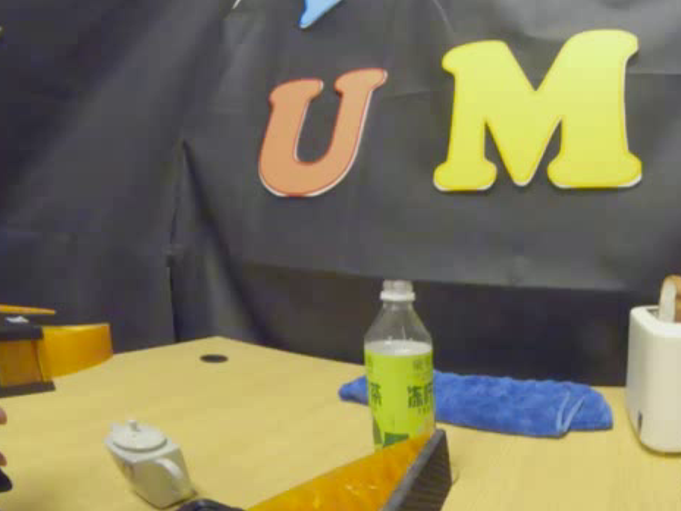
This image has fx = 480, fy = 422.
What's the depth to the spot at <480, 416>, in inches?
Somewhere near 19.7 in.
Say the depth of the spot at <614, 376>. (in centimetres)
It's 55.2 cm away.
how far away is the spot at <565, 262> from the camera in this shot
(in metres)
It's about 0.589 m away.
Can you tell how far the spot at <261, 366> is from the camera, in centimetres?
Depth: 81.2 cm.
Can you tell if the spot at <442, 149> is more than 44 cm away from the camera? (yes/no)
Yes.
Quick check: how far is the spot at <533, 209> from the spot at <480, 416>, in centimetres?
It's about 33.9 cm.
